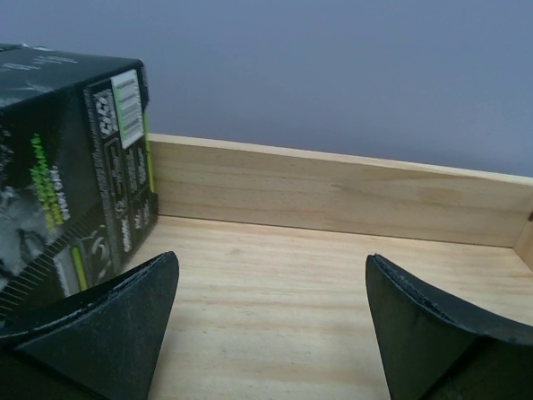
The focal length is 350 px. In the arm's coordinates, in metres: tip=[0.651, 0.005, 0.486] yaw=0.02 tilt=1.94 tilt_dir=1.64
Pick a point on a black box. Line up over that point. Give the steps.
Black box: at (78, 197)
Spot straight below the gripper: (264, 322)
Offset right in the image ≈ -0.080 m
Offset up in the image ≈ 0.002 m
Image right, in the arm's axes = (cos(yaw), sin(yaw)) = (cos(0.02), sin(0.02)) = (1.000, 0.020)
Image up, in the arm's axes = (-sin(yaw), cos(yaw)) = (-0.020, 1.000)
Move = offset right × image right + offset up × image up = -0.080 × (1.000, 0.020) + 0.002 × (-0.020, 1.000) = (-0.080, 0.000) m
New position = tip + move = (0.651, 0.005) + (-0.080, 0.000) = (0.571, 0.005) m
Distance to move = √((-0.080)² + 0.000²) = 0.080 m
Lined up already (within 0.02 m)? 0.080 ≥ 0.02, so no
